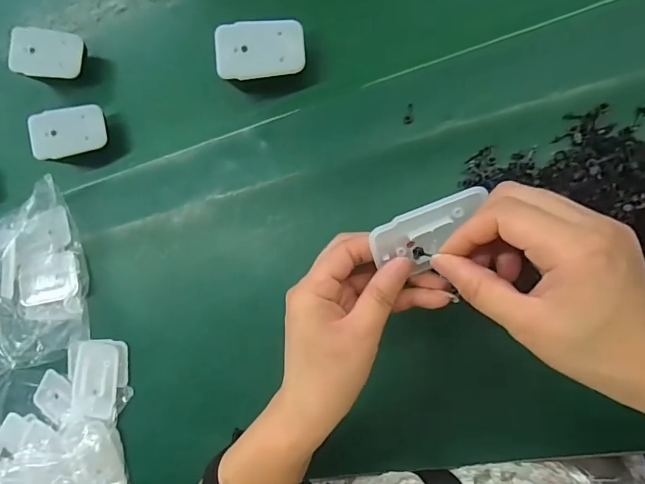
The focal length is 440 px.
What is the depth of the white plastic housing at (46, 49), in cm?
41.2
